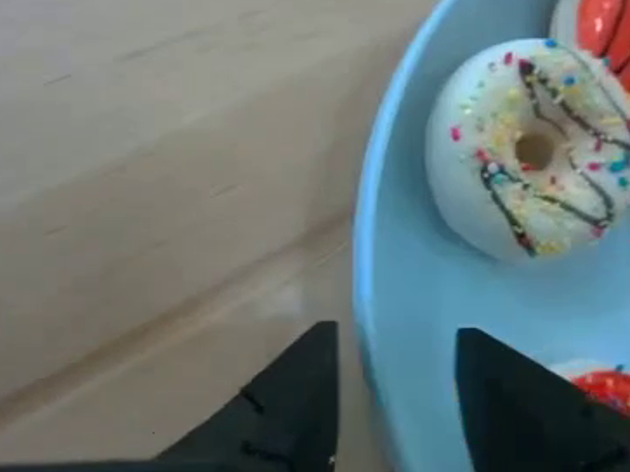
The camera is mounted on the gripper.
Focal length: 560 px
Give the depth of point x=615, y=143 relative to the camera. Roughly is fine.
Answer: Close to 11 cm.
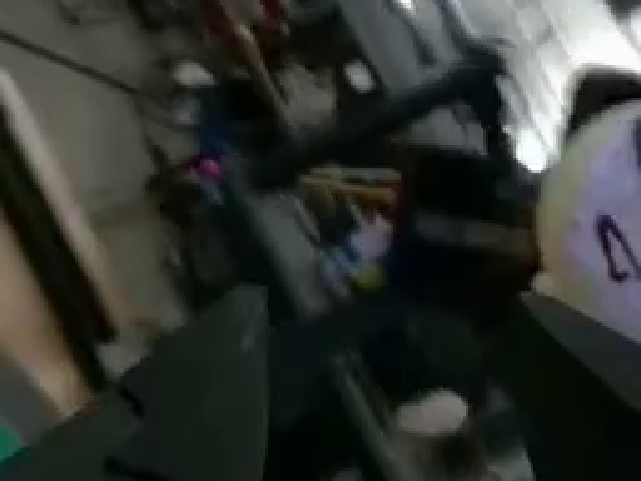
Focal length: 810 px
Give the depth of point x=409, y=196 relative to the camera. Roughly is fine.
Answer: Close to 30 cm.
